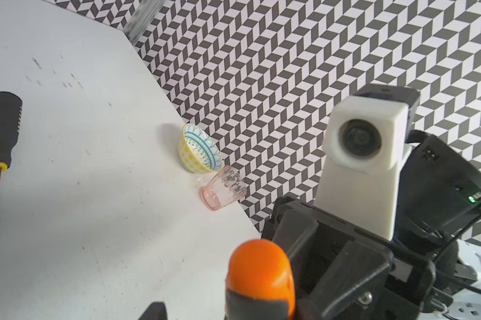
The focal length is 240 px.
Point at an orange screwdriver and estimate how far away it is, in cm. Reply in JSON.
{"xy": [259, 294], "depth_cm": 7.5}
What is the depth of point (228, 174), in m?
0.542
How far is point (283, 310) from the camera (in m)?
0.076
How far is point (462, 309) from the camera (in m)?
0.281
